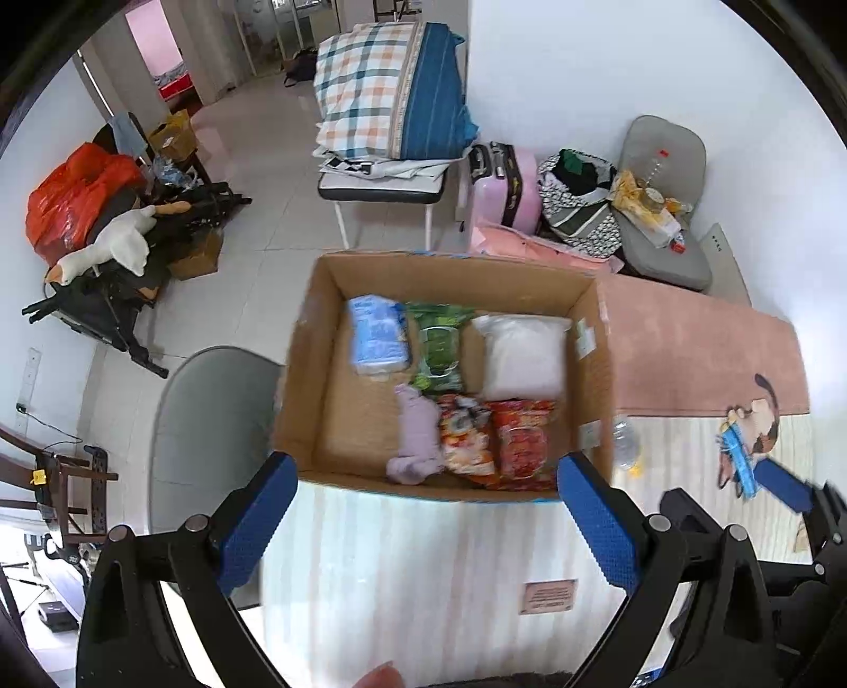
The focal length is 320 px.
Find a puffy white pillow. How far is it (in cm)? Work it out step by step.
Pixel: (522, 357)
Opposite edges: (483, 357), (566, 357)
Span in pixels = 566 - 483 = 83 px
Real span ≈ 9.5 cm
Distance = focal length × real span / span in pixels = 320 × 9.5 / 83 = 36.6 cm
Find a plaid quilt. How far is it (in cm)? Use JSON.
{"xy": [366, 89], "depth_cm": 71.0}
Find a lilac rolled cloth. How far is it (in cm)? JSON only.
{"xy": [416, 442], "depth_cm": 33.2}
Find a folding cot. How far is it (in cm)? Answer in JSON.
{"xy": [383, 185], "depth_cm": 89.3}
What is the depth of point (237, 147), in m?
1.728
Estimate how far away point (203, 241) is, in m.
1.242
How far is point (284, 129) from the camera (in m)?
1.746
